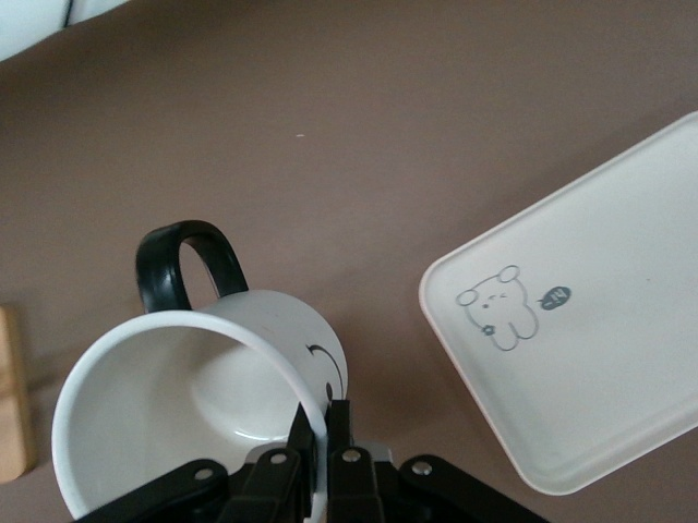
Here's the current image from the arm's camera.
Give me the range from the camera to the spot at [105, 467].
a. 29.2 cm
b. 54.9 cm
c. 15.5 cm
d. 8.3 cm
c
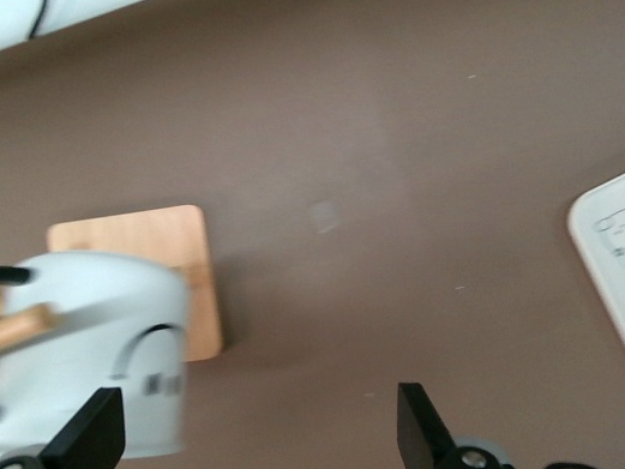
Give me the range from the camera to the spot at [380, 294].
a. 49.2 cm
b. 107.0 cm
a
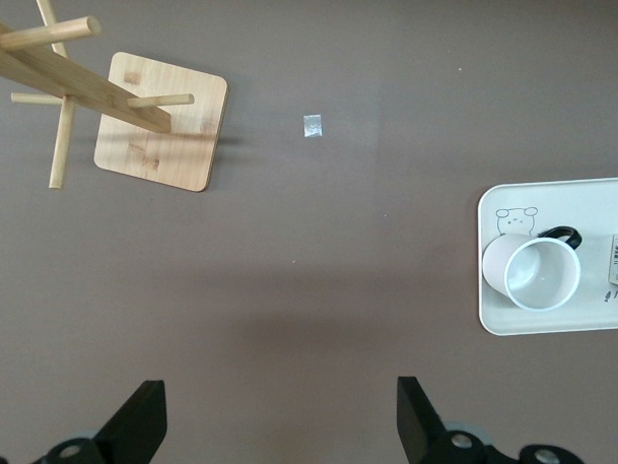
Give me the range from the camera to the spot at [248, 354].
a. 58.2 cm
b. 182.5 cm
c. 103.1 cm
a
